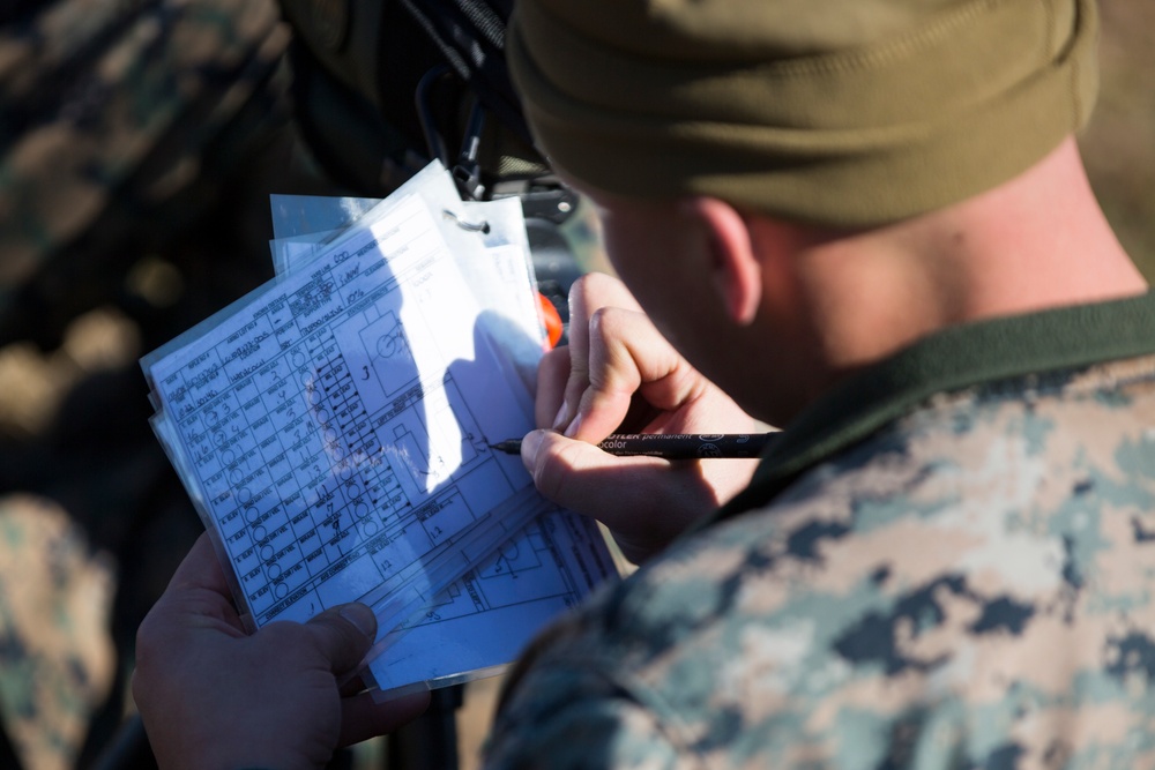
<question>Quick one: depth of the black permanent marker?
Options: 1234 millimetres | 674 millimetres</question>
<answer>674 millimetres</answer>
<question>What's the camera's distance to the spot at pixel column 372, row 408?
Options: 680 millimetres | 1448 millimetres</question>
<answer>680 millimetres</answer>
<question>Looking at this photo, is the spot at pixel column 125, row 439 or the spot at pixel column 804, row 562 farther from where the picture was taken?
Options: the spot at pixel column 125, row 439 | the spot at pixel column 804, row 562</question>
<answer>the spot at pixel column 125, row 439</answer>
